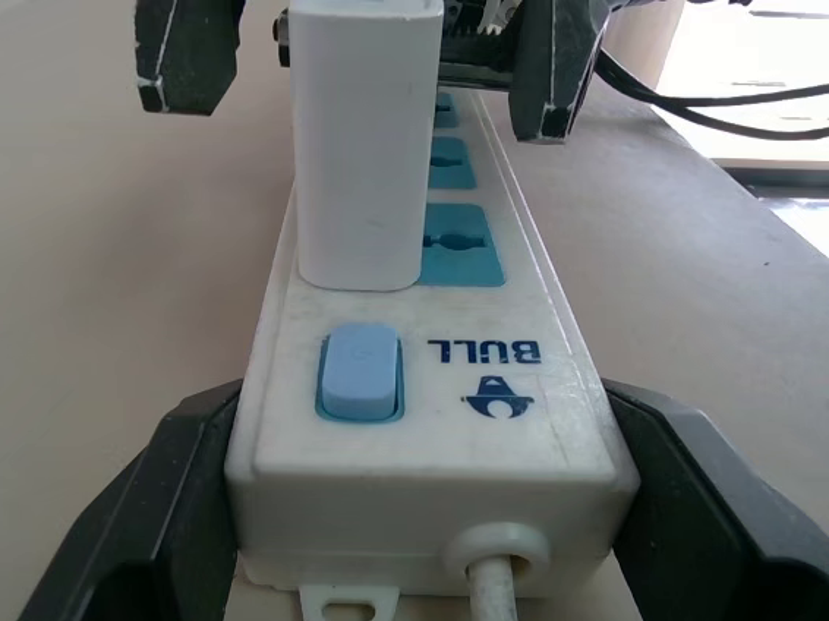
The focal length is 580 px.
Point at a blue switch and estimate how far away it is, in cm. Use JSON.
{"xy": [362, 362], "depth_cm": 8.7}
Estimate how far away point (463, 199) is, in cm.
13.7
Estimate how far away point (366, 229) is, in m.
0.099
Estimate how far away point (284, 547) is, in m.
0.087
